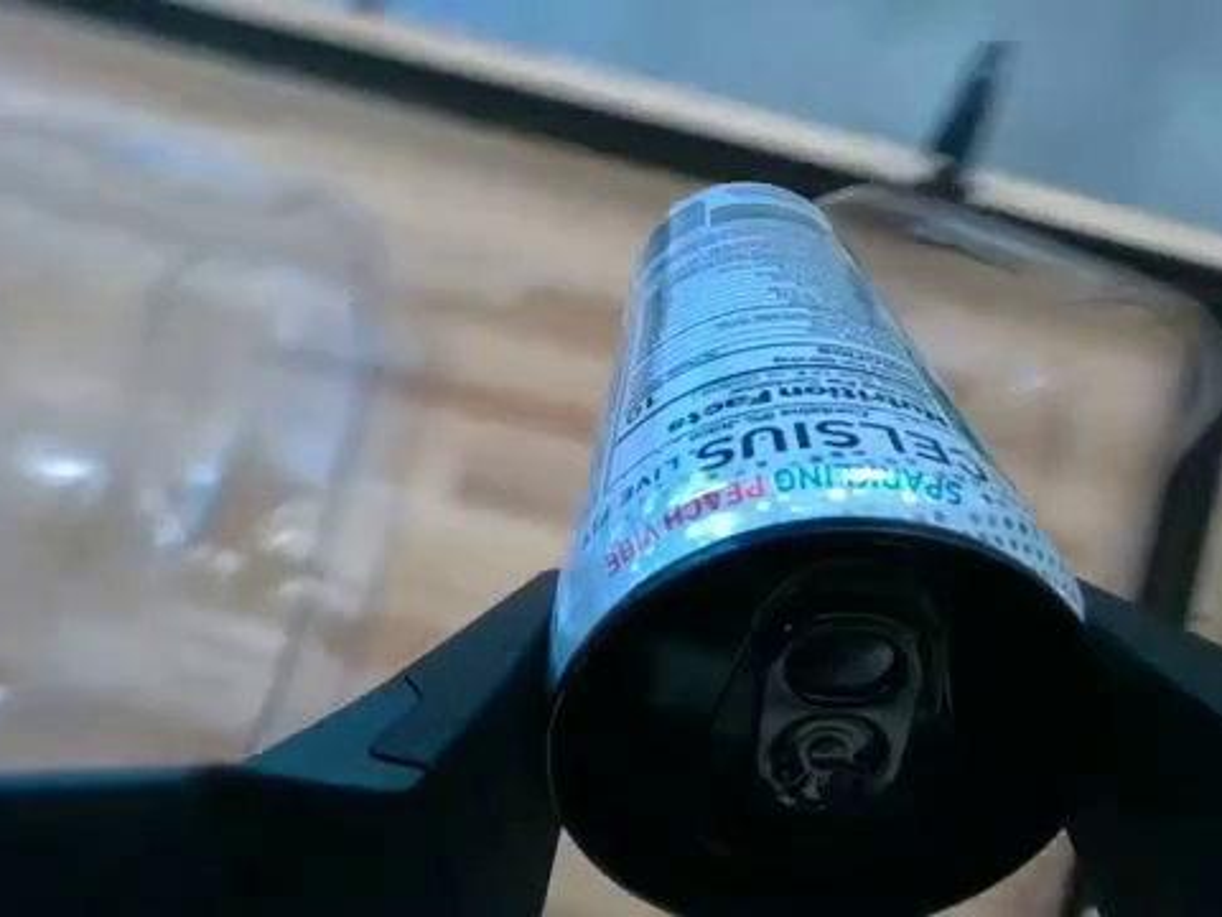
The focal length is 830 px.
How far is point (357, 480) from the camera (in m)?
0.400
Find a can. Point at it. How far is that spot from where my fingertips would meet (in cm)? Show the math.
Where the fingertips would meet: at (804, 598), depth ≈ 10.9 cm
Can: at (821, 673), depth ≈ 8.0 cm
Forward = object depth - fingertip depth = 8.0 - 10.9 = -2.9 cm
Right of the fingertips ≈ -0.1 cm
Down from the fingertips ≈ 0.2 cm
Distance = √(forward² + right² + down²) = √((-2.9)² + (-0.1)² + 0.2²) = 2.9 cm
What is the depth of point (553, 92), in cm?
39.8
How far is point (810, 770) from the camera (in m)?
0.084
